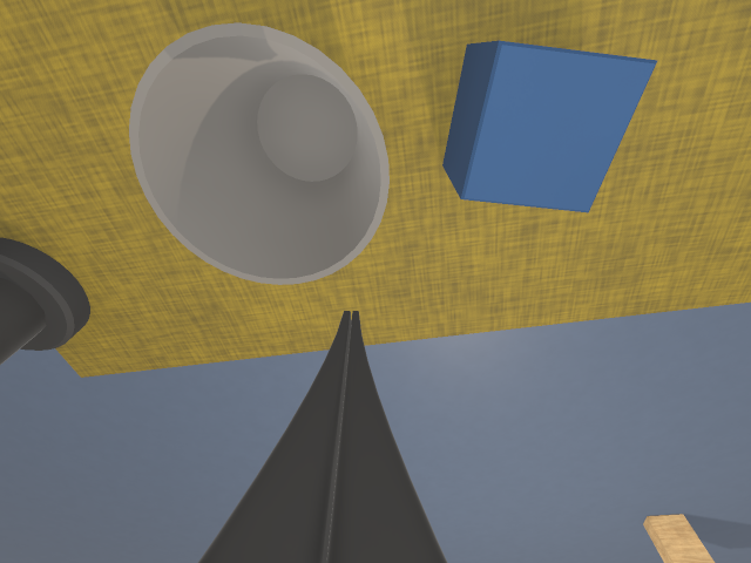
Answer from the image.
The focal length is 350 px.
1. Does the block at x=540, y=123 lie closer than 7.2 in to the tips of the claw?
yes
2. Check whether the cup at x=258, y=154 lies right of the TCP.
no
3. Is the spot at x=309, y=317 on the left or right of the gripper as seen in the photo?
left
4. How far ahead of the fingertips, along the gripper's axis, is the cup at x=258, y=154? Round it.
10 cm
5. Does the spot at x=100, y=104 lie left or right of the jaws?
left
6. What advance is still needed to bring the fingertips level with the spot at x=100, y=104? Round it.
12 cm
